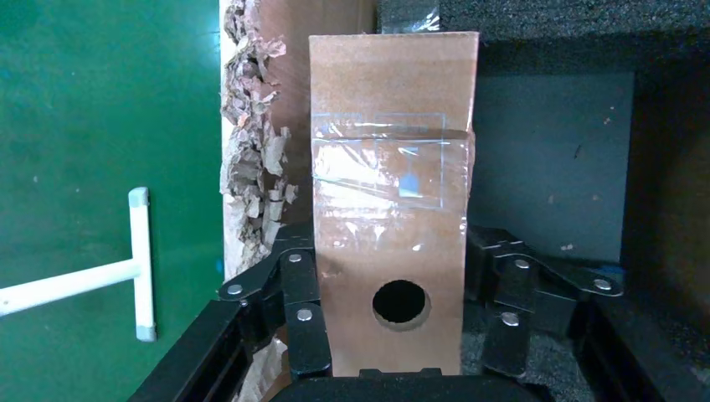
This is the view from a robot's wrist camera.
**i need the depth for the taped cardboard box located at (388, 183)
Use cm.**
11.9 cm

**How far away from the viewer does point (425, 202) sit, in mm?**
119 mm

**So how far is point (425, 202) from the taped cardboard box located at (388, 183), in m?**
0.014 m

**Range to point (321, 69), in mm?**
114 mm

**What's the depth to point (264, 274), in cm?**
11.4 cm

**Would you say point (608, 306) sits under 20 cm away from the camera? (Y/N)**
Y

